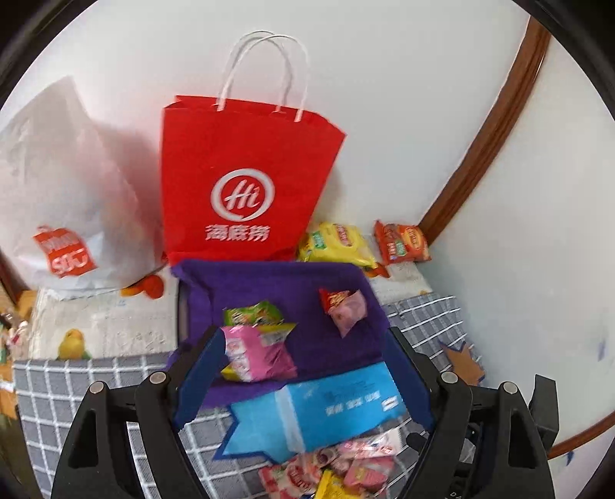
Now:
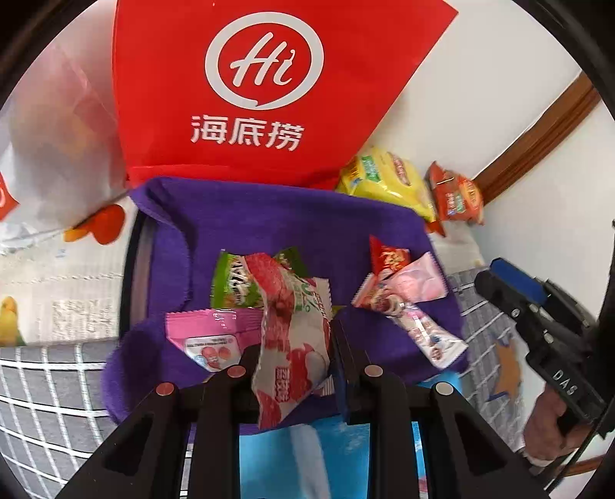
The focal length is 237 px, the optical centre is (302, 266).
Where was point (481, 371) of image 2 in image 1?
hidden
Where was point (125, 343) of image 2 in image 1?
[180, 349]
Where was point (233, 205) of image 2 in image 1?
[232, 276]
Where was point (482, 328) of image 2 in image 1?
[427, 339]
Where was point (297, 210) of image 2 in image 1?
[271, 275]
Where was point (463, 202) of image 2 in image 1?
[404, 247]
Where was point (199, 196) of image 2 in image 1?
[212, 271]
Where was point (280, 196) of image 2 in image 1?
[260, 268]
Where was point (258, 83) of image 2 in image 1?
[240, 207]
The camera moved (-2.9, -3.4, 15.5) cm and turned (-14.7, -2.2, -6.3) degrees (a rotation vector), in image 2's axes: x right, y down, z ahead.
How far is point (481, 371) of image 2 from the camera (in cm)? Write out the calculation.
Match in image 1: hidden, so can't triangulate
Depth ≈ 25.9 cm
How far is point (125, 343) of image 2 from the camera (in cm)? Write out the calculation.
Match in image 1: (180, 349)
Lens distortion: too large to triangulate
Depth ≈ 12.0 cm
